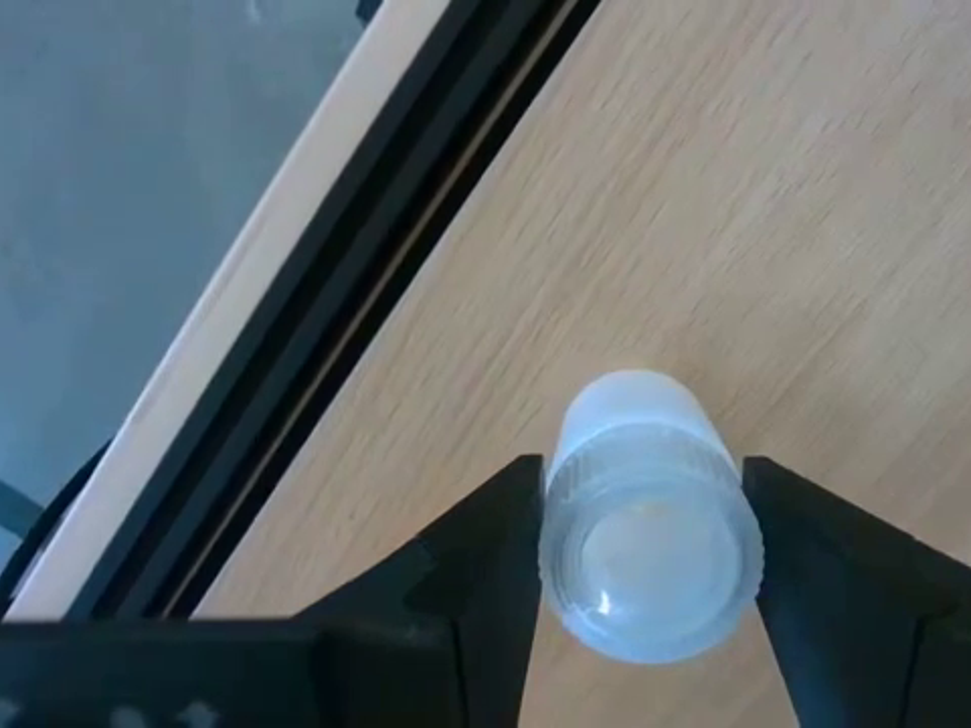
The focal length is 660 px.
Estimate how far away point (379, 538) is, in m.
0.165
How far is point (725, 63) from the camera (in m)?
0.143
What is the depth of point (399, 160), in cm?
16.2
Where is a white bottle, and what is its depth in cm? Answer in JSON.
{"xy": [652, 538], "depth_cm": 8.3}
